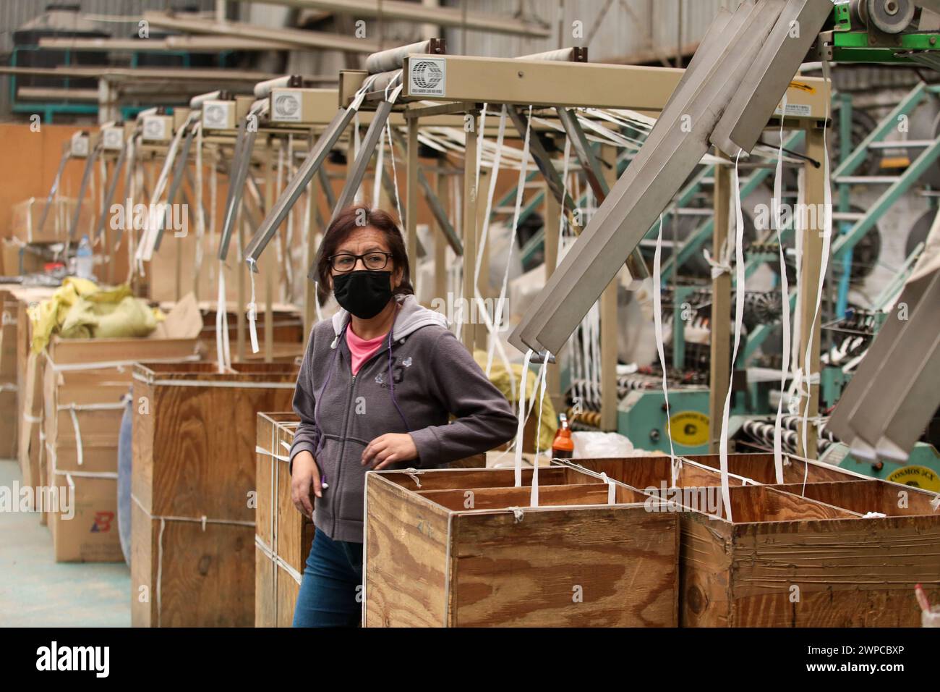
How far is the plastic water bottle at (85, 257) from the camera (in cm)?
1028.1
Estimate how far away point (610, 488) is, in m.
2.565
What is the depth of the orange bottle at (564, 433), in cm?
411.7
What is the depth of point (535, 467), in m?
2.406
